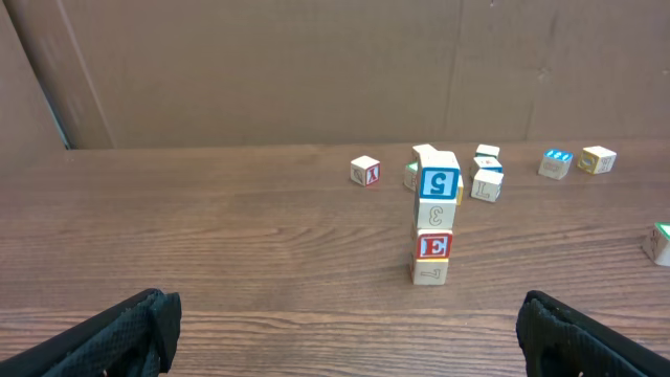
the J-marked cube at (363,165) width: 40 millimetres
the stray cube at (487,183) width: 32 millimetres
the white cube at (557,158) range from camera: 470 millimetres
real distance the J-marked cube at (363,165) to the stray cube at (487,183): 161 millimetres
